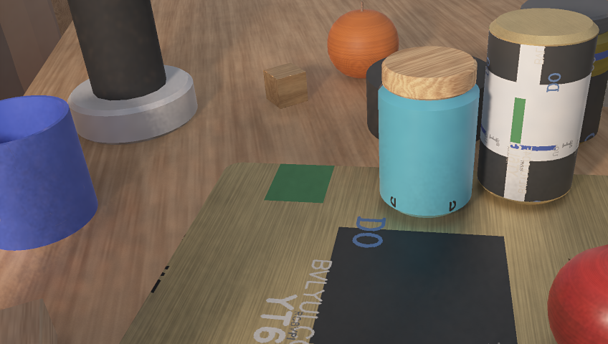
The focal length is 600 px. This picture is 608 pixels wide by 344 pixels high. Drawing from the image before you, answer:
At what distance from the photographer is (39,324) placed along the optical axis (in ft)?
1.03

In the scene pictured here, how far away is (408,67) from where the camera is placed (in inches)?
15.00

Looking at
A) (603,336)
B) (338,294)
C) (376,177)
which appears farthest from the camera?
(376,177)

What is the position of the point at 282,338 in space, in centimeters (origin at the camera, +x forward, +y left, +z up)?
(33.3, 1.2, -9.2)

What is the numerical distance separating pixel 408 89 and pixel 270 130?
0.684 feet

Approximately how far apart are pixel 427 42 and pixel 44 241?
1.618 feet

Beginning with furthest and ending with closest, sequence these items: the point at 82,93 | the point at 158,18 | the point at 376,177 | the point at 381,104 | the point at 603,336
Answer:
the point at 158,18 → the point at 82,93 → the point at 376,177 → the point at 381,104 → the point at 603,336

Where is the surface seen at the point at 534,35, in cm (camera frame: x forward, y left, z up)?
(36.4, -13.9, 8.3)

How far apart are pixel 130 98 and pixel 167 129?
0.04m

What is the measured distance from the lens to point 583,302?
0.27m

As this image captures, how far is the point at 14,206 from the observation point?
1.332 feet

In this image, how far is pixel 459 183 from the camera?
403 millimetres

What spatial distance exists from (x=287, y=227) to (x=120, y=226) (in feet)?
0.41

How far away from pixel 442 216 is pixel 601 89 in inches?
6.68

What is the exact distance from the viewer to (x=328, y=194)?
45.4cm

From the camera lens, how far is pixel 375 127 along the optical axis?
52.4cm

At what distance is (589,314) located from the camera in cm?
26.7

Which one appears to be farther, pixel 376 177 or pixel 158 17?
pixel 158 17

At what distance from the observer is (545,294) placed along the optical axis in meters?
0.35

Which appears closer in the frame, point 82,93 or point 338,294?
point 338,294

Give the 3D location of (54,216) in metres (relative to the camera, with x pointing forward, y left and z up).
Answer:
(0.422, 0.175, -0.031)

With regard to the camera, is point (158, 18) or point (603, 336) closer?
point (603, 336)

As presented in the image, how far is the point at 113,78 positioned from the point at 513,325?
1.299 ft
